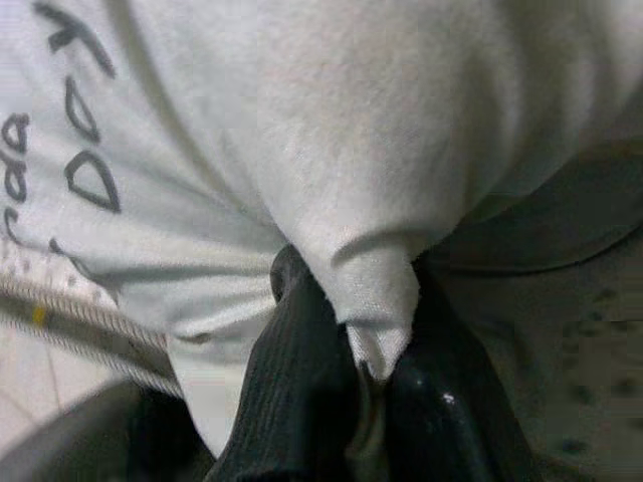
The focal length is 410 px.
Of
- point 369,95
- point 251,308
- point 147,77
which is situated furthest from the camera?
point 251,308

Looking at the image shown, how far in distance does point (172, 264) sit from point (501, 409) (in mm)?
88

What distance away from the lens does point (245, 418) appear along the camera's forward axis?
0.186 feet

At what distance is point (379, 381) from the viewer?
0.06m

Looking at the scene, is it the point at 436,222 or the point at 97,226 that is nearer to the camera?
the point at 436,222

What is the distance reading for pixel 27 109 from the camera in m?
0.12

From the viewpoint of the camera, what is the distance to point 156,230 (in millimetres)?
112

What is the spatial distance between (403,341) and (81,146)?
0.10 metres

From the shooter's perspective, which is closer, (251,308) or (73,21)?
(73,21)

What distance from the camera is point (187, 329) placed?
0.414ft

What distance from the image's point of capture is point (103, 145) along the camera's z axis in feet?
0.34

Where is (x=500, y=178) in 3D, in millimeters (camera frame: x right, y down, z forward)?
(29, -9, 65)

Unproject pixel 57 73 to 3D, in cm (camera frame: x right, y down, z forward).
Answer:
(-6.5, -4.0, 10.0)

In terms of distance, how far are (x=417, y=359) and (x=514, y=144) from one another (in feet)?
0.12

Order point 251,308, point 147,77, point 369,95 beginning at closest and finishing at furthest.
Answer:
point 369,95
point 147,77
point 251,308

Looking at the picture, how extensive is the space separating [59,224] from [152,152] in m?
0.06

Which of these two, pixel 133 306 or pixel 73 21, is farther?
pixel 133 306

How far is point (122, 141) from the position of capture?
98mm

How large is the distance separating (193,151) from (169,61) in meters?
0.02

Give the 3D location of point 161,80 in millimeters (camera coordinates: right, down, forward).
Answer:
(-31, -30, 80)

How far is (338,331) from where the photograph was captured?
6.1 centimetres

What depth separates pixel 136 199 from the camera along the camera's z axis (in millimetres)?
110

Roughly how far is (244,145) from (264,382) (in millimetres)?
38
